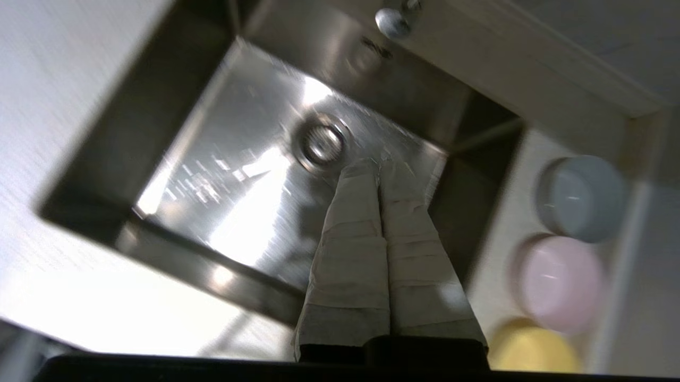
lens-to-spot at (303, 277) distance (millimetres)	616
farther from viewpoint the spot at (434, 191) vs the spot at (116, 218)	spot at (434, 191)
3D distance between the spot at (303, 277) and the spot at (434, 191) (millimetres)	309
